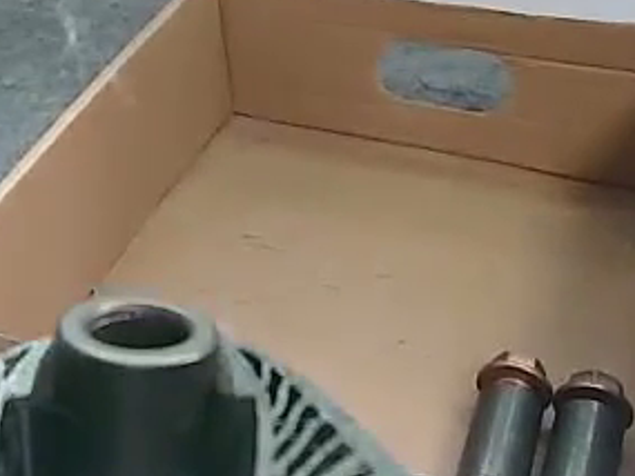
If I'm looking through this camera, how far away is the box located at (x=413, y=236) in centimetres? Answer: 35.5 centimeters.
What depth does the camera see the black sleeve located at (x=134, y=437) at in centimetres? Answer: 11.0 centimeters.
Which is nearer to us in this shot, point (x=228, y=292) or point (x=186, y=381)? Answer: Point (x=186, y=381).
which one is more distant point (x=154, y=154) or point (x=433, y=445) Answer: Point (x=154, y=154).
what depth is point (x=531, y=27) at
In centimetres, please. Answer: 34.4 centimeters.
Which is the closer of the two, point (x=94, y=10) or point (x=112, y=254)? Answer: Point (x=112, y=254).
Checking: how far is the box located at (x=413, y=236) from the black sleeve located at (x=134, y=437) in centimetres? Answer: 25.1 centimeters.
